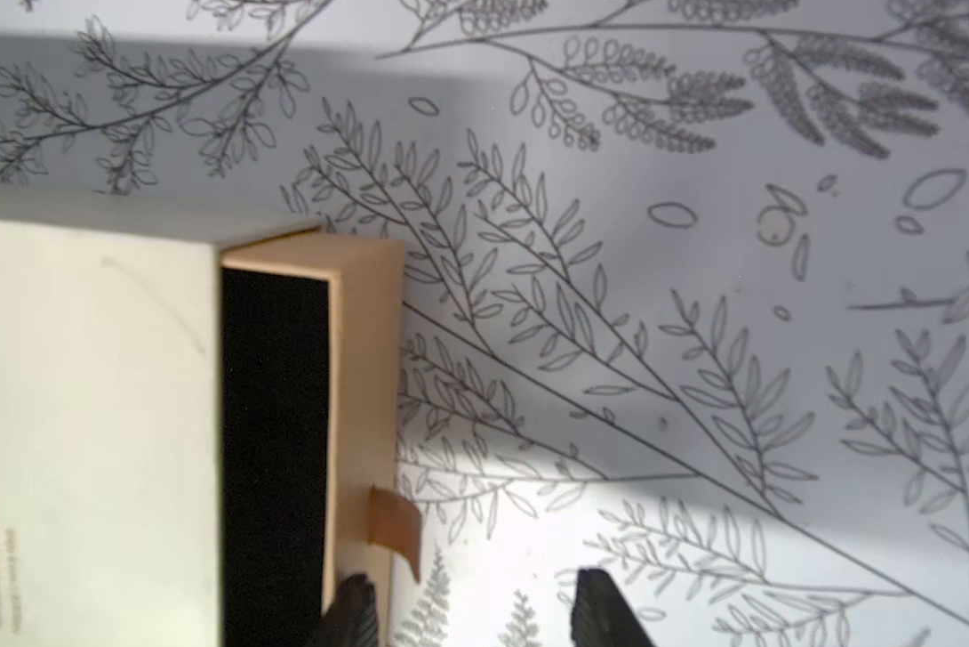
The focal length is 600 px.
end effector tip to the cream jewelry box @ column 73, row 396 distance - 7 cm
